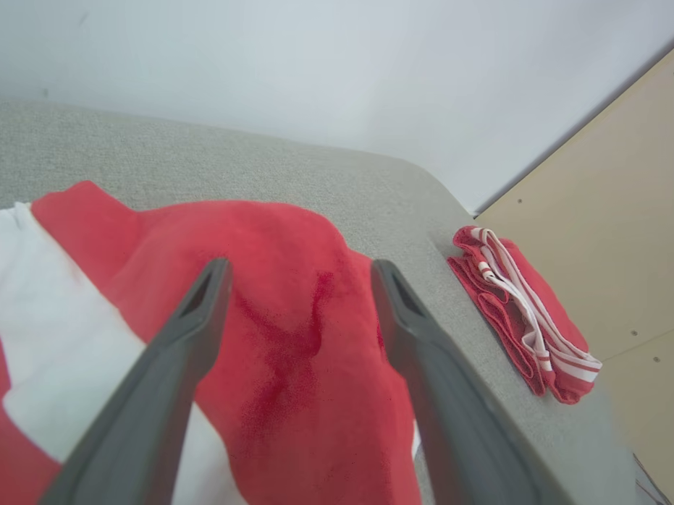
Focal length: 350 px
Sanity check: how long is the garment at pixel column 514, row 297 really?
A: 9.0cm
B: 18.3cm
B
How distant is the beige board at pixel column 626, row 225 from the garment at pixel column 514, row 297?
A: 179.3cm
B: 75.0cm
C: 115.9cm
B
